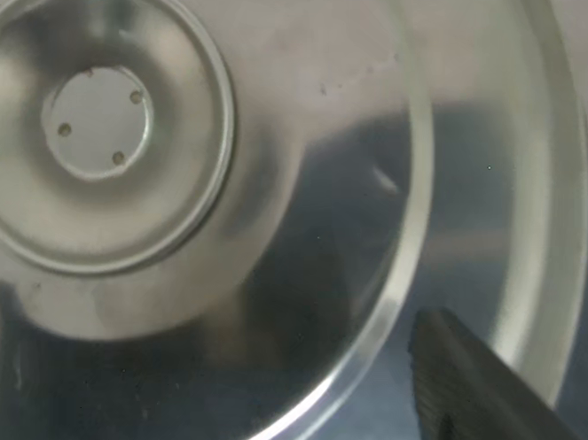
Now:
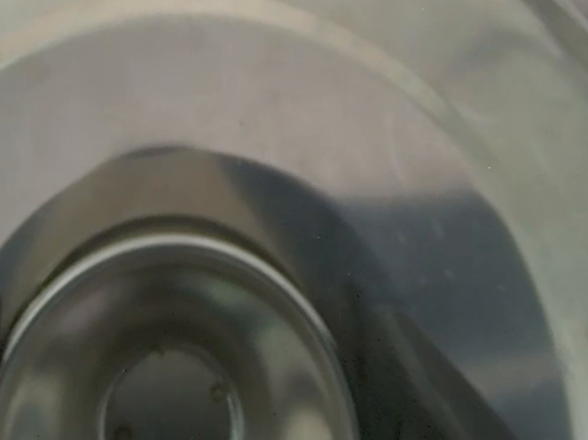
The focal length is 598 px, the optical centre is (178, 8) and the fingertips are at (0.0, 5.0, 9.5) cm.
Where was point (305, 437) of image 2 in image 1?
[195, 110]
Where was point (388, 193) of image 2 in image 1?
out of view
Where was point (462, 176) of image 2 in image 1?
out of view
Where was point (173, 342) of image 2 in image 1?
[98, 63]
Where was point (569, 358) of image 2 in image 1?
[402, 50]
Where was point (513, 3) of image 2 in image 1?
out of view
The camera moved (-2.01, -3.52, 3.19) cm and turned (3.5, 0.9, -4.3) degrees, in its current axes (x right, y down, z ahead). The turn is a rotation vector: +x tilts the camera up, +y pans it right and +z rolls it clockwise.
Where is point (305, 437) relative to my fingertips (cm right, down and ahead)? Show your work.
In image 1: (195, 110)
Lens distortion: small
Corrected for the turn = (195, 110) rotated by (-3.5, -0.9, 4.3) degrees = (177, 149)
Disparity in y = 149 - 437 = -288 px
Pixels from centre = 149 - 8 = 141 px
Depth = (focal length × move down - pixels from centre × move ahead) / disparity = (598 × (-3.52) - 141 × 3.19) / (-288) = (-2104.96 - 449.79) / (-288) = -2554.75 / (-288) = 8.9 cm
Right of the camera ≈ 1.9 cm
Down from the camera ≈ 6.0 cm
From the fingertips = (right, down, depth) - fingertips = (1.9, 6.0, 8.9) - (0.0, 5.0, 9.5) = (1.9, 1.0, -0.6) cm
Between the fingers? yes
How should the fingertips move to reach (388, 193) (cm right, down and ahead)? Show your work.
In image 1: out of view, so can't triangulate
Depth ≈ 10.9 cm
Right of the camera ≈ 3.8 cm
Down from the camera ≈ 3.2 cm
From the fingertips = (right, down, depth) - fingertips = (3.8, 3.2, 10.9) - (0.0, 5.0, 9.5) = (3.8, -1.8, 1.4) cm
Between the fingers? no
